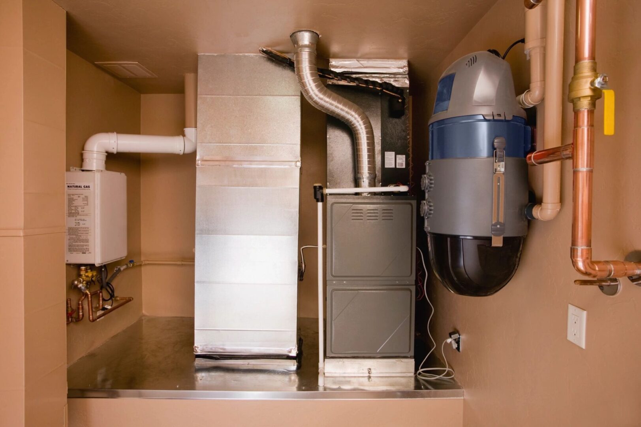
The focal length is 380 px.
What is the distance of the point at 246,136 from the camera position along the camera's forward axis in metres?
2.67

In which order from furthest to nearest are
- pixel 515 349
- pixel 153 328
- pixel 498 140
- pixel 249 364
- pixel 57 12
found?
pixel 153 328 > pixel 249 364 > pixel 57 12 > pixel 515 349 > pixel 498 140

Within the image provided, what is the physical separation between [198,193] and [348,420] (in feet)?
5.77

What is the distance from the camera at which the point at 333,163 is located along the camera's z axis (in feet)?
8.95

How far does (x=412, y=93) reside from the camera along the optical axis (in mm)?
3609

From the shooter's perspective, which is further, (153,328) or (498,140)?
(153,328)

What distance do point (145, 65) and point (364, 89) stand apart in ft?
5.56

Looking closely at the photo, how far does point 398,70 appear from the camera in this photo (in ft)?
9.10

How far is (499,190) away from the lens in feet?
4.67

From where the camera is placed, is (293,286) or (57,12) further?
(293,286)

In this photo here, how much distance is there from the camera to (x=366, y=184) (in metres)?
2.51

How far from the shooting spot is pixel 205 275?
8.83 feet

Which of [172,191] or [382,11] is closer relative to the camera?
[382,11]

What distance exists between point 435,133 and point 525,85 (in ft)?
1.62

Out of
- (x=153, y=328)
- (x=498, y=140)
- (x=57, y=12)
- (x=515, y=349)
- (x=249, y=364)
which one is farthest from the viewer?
(x=153, y=328)

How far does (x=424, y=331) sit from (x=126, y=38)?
123 inches

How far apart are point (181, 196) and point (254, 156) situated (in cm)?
143

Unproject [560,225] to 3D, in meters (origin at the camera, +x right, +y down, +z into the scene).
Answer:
(0.89, 0.04, 1.42)

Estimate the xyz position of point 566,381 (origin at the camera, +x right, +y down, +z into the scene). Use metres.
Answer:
(0.88, 0.60, 1.35)

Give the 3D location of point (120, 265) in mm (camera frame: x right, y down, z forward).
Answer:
(-1747, 453, 3324)

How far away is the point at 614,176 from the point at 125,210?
3083 millimetres

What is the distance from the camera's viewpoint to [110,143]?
2.82m

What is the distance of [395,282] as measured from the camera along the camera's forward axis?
237 cm
